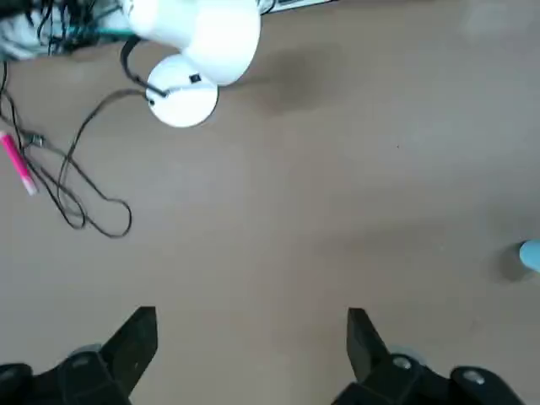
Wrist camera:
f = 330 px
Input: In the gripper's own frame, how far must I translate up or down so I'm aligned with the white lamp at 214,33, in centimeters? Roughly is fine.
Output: 21 centimeters up
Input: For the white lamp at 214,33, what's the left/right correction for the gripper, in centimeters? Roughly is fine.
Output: 6 centimeters left
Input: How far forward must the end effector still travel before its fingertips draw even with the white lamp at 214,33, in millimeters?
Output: Approx. 216 millimeters
